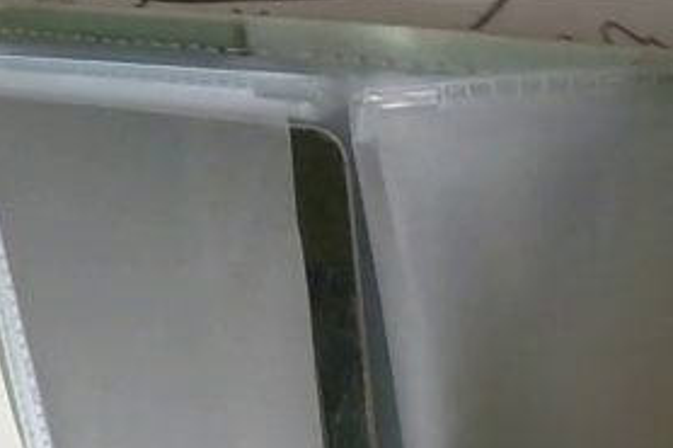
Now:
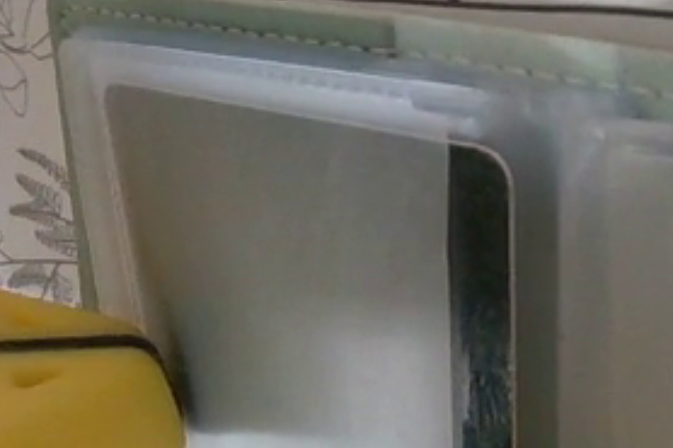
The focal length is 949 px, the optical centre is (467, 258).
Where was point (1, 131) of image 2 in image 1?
out of view
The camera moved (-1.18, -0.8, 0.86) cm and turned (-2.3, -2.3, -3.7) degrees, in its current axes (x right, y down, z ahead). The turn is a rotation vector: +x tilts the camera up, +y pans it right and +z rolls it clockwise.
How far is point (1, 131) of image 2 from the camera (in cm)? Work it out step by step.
In image 1: out of view, so can't triangulate
Estimated depth ≈ 14.8 cm
